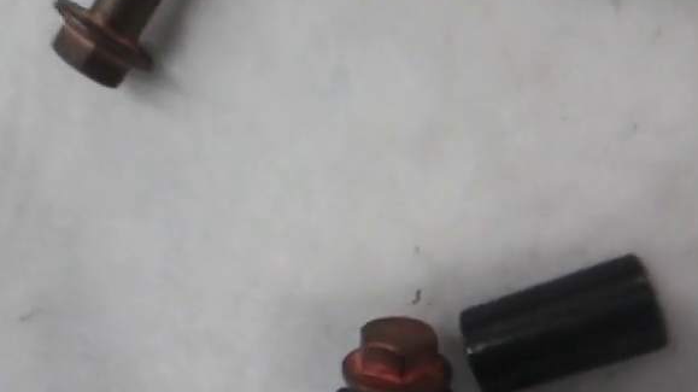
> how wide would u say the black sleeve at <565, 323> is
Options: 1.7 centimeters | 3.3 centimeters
1.7 centimeters
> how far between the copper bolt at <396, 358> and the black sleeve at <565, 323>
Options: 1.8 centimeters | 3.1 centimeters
3.1 centimeters
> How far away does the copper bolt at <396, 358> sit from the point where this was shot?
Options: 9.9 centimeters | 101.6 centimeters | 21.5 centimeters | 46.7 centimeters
9.9 centimeters
